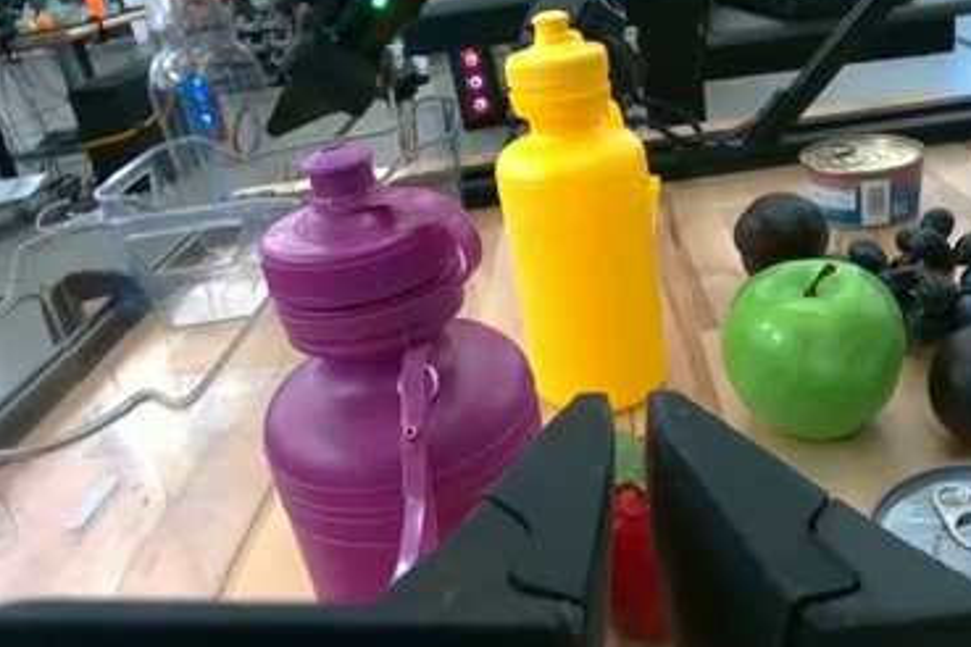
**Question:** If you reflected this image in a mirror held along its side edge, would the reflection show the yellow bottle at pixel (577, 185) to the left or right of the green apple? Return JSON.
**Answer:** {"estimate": "right"}

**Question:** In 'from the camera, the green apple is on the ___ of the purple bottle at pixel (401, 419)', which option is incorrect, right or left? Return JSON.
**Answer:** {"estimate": "left"}

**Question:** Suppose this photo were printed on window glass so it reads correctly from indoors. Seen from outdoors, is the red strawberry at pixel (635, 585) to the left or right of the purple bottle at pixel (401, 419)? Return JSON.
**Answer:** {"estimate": "left"}

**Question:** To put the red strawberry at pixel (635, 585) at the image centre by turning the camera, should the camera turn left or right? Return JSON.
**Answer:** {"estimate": "right"}

